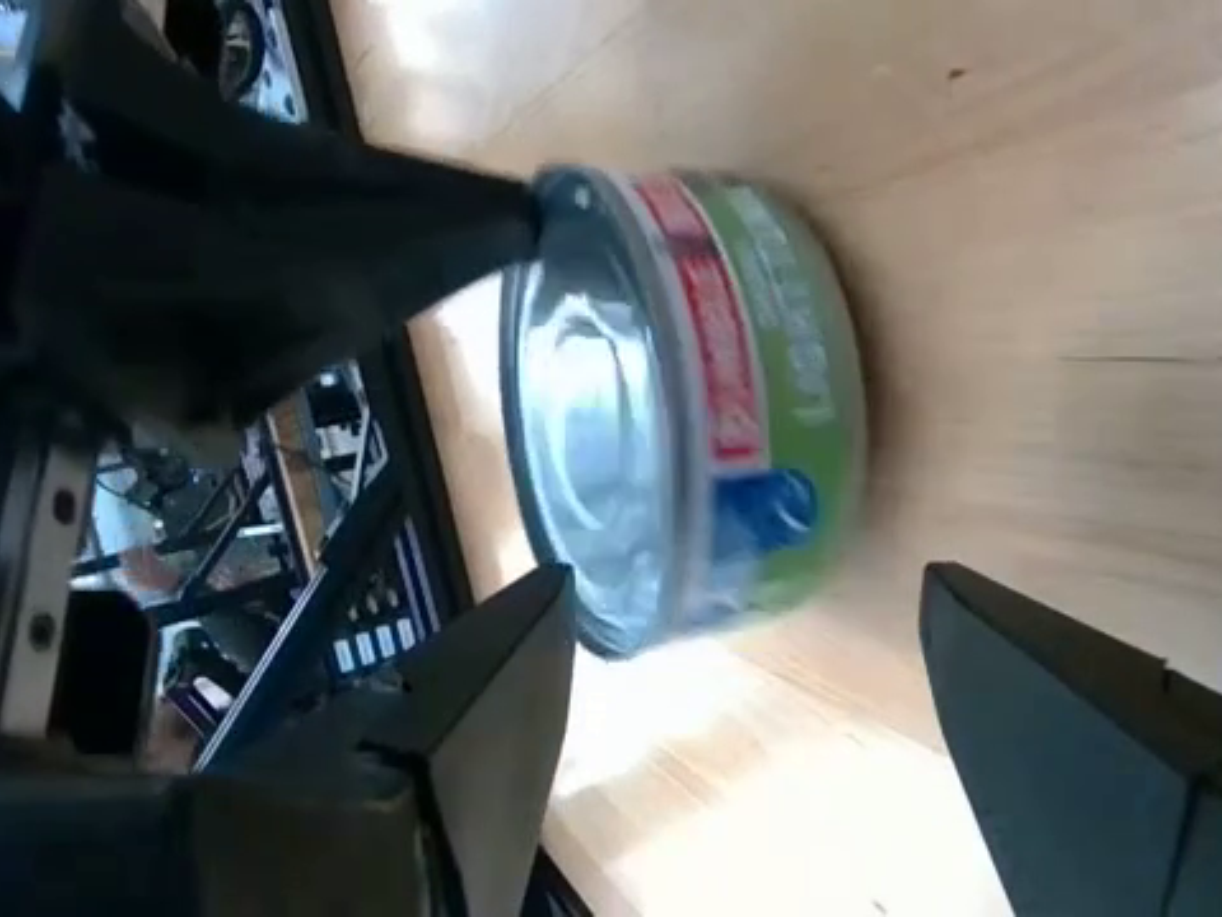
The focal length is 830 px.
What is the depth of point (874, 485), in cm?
14.2
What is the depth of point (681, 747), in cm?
24.7
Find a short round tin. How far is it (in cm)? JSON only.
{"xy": [688, 383], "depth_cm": 11.8}
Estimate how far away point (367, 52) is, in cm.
34.3
